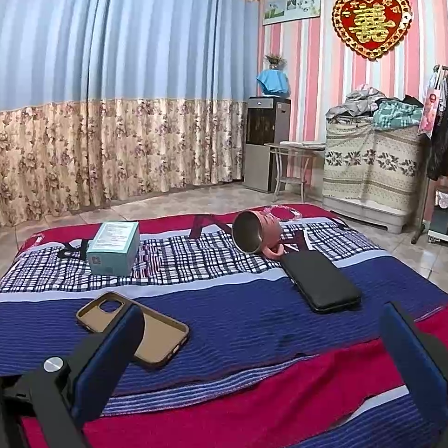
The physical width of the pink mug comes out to 9.2cm.
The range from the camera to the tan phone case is 31.2cm.
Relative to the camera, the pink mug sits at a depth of 51.3cm.
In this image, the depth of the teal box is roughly 41.2cm.
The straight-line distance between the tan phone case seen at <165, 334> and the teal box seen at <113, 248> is 18.0cm.
